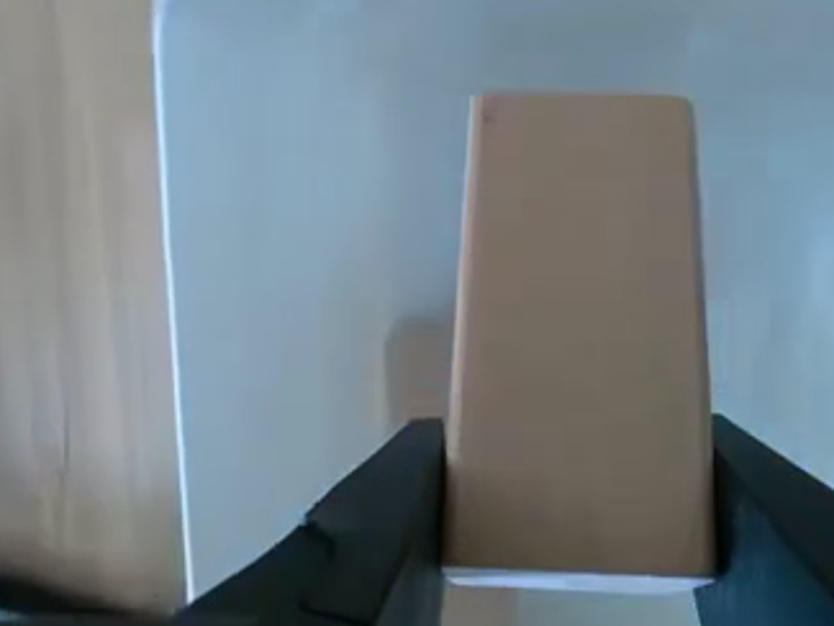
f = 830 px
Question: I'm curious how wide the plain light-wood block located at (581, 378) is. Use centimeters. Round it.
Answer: 3 cm

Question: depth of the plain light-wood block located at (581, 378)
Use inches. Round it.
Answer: 4 in

